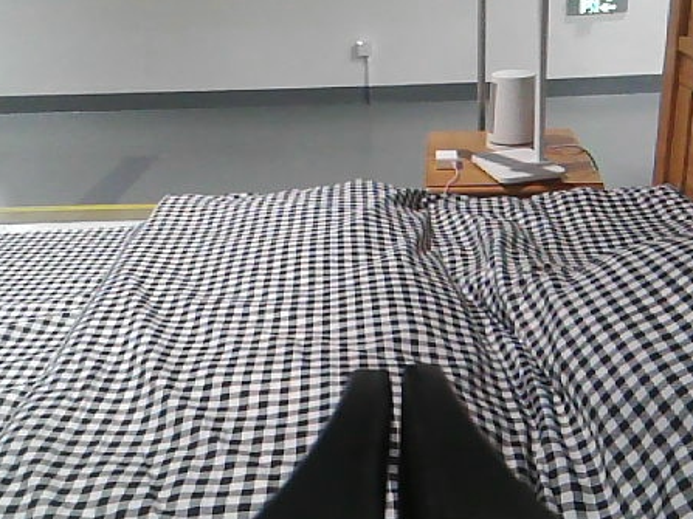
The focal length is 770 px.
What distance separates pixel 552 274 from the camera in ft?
3.257

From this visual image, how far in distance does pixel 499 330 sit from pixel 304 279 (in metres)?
0.279

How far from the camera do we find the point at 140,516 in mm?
654

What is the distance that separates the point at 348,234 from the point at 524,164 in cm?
70.6

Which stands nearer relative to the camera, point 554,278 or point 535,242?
point 554,278

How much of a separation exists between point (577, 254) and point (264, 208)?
55.0 centimetres

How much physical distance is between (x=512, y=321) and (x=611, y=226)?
43.4cm

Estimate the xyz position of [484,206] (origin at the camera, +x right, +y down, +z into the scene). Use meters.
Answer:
(0.264, -0.100, 1.447)

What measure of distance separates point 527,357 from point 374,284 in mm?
234

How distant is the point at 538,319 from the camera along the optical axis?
3.056 feet

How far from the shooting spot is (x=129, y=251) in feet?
4.174

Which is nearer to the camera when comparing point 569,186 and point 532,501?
point 532,501

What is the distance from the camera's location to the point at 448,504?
3.07 inches

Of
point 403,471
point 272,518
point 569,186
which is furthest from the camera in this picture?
point 569,186

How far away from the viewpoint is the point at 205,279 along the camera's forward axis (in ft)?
3.728

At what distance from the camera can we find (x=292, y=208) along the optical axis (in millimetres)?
1352

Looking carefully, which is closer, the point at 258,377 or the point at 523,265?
the point at 258,377

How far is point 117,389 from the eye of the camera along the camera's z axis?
878 mm

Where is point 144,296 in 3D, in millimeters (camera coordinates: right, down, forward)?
(-277, 51, 1086)

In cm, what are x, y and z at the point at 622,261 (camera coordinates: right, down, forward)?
(33.4, 0.2, 91.0)

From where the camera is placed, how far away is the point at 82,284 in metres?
1.338

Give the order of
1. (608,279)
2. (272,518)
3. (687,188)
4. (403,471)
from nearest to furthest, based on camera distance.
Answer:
(272,518) < (403,471) < (608,279) < (687,188)

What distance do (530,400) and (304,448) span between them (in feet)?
0.915
